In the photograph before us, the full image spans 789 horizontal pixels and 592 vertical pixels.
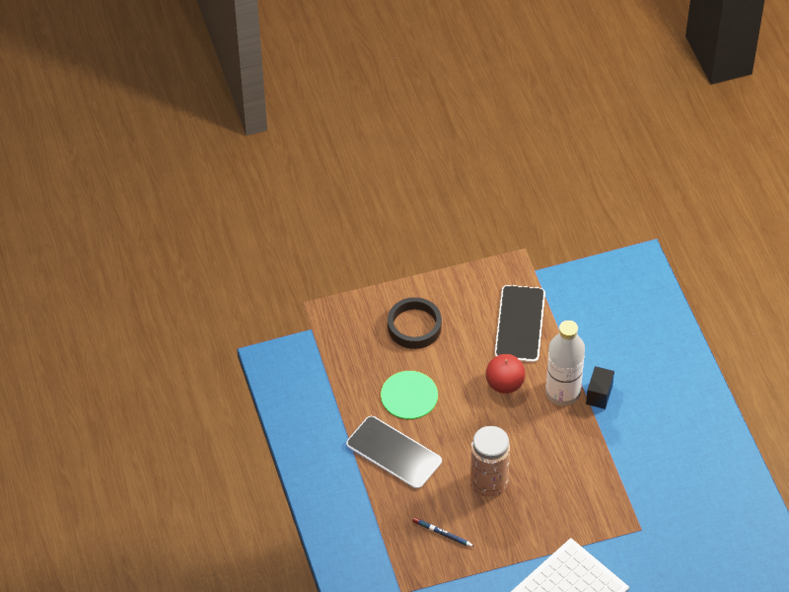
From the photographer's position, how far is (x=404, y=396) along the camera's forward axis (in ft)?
13.642

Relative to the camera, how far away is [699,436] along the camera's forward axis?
13.490 ft

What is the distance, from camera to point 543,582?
393.0 cm

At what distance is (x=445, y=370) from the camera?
4.194 meters

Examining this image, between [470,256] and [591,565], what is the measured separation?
1.545 metres

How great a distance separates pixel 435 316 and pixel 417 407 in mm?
187

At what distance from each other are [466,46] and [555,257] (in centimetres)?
65.4

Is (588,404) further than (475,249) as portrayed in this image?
No

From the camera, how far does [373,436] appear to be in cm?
410.5

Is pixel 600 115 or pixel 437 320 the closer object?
pixel 437 320

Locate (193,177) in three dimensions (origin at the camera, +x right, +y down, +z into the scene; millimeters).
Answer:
(-458, -271, 5527)

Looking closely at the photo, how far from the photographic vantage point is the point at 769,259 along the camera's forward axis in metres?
5.377

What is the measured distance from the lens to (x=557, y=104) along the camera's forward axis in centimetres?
564.8

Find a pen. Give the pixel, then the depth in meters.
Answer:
[442,532], 3.993 meters

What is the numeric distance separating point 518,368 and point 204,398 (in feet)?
3.985

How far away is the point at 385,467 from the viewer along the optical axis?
406.9 cm

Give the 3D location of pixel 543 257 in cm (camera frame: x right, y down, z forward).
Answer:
(33.2, -8.7, 538.5)

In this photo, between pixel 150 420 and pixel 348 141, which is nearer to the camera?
pixel 150 420

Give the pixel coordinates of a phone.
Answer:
(520, 323)
